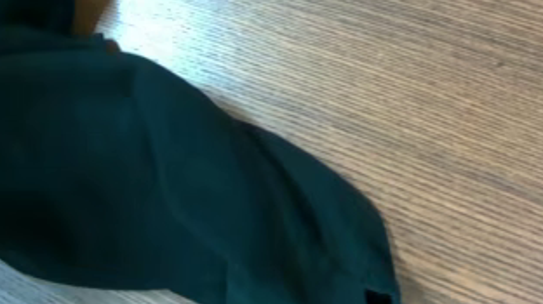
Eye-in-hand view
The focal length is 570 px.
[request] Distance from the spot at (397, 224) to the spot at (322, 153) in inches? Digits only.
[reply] 1.9
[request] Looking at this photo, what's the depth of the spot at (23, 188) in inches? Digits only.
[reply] 11.0
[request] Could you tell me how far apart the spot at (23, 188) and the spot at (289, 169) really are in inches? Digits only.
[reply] 5.2
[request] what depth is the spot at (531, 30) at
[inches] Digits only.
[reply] 9.8
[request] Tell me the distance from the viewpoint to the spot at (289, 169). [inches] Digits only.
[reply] 10.3
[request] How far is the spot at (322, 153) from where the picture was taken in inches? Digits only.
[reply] 10.6
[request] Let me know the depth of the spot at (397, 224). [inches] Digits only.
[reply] 10.1
